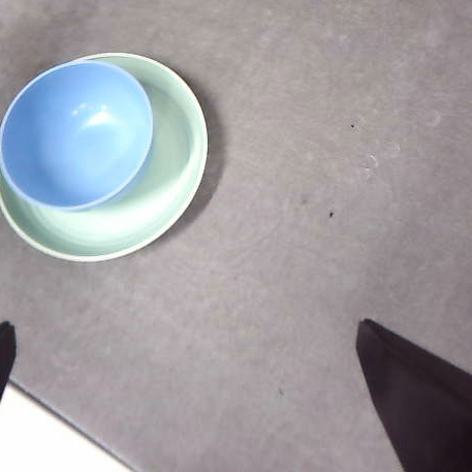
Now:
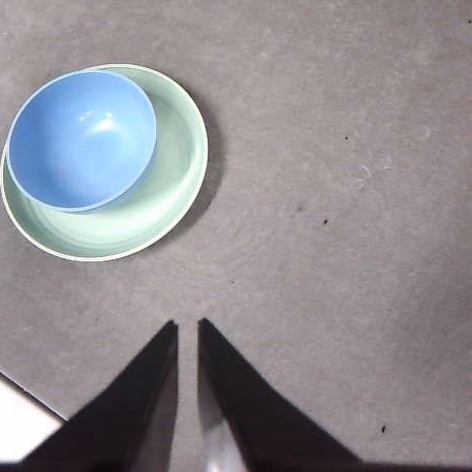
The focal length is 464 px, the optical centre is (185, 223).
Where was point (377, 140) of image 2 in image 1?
[384, 128]
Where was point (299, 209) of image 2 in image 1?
[303, 201]
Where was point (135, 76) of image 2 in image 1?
[130, 66]
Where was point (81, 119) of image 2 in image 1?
[74, 112]
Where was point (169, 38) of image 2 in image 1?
[165, 23]
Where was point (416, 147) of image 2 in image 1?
[426, 133]
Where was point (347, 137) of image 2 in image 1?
[353, 125]
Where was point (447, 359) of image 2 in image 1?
[458, 356]
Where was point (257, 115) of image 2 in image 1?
[258, 103]
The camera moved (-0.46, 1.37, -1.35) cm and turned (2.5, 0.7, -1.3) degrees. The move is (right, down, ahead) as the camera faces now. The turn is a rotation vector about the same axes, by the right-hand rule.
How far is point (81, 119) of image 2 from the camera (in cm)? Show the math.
Same point in image 1: (74, 112)
Lens distortion: small
With the camera's turn undone = (74, 112) rotated by (-2.5, -0.7, 1.3) degrees = (71, 130)
Parallax in y = 130 - 119 = 11 px
Pixels from centre = 130 - 223 = -93 px
Depth = (focal length * move down - pixels from centre * move ahead) / parallax = (464 * 1.37 - (-93) * (-1.35)) / 11 = (635.68 - 125.55) / 11 = 510.13 / 11 = 46.4 cm
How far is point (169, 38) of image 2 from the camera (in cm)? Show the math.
Same point in image 1: (165, 23)
Lens distortion: small
With the camera's turn undone = (165, 23) rotated by (-2.5, -0.7, 1.3) degrees = (164, 46)
Parallax in y = 46 - 38 = 8 px, too small to triangulate
Depth: about 49.6 cm
